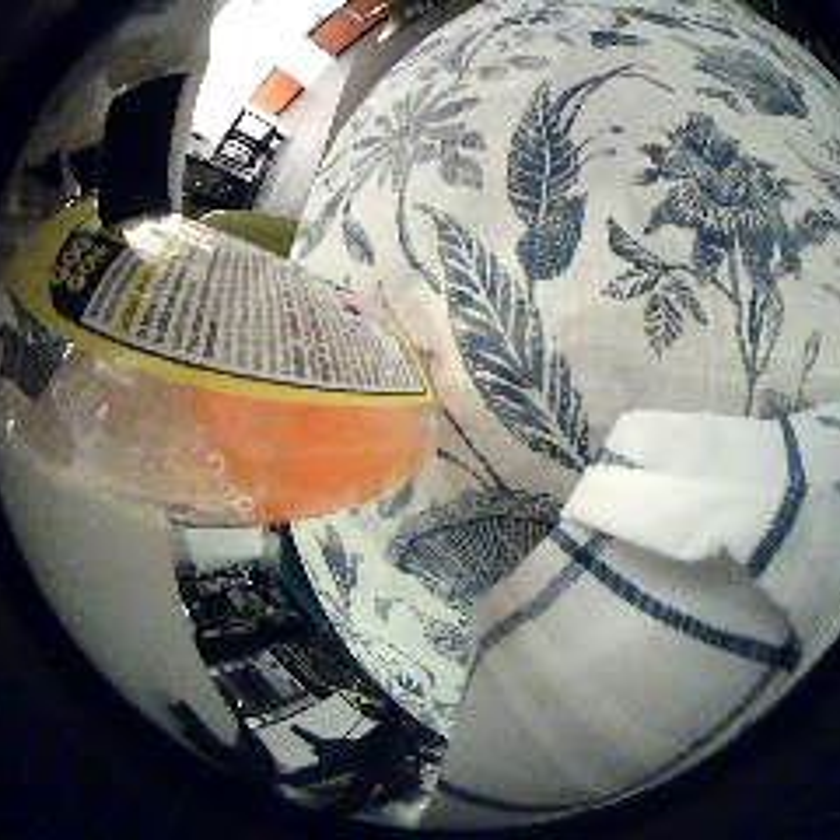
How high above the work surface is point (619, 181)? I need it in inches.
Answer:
0.0 inches.
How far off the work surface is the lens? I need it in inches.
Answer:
3.5 inches.
